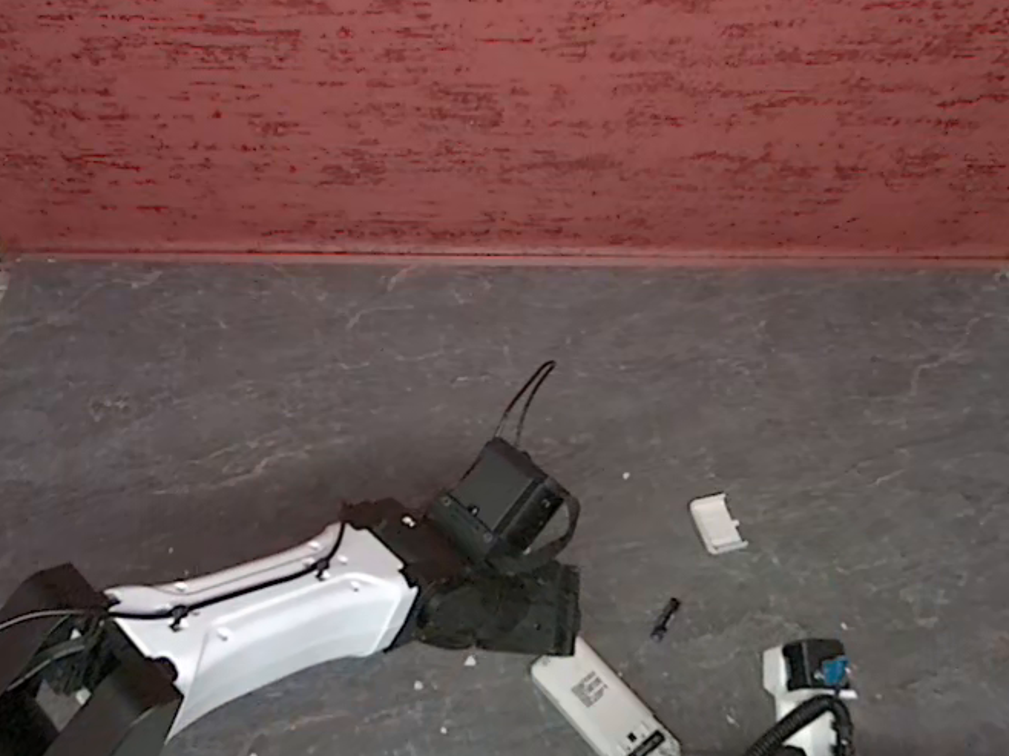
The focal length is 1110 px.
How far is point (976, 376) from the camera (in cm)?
115.1
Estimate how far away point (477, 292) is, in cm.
121.5
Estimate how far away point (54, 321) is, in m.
1.19
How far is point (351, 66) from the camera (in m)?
1.07
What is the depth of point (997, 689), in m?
0.93
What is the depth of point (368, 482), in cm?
105.1
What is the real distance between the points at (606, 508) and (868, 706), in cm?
27.8
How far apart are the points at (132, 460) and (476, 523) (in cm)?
49.3
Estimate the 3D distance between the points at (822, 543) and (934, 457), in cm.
16.1
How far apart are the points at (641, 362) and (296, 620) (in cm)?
66.6
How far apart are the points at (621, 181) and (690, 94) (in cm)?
12.7
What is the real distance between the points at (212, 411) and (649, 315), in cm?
47.2
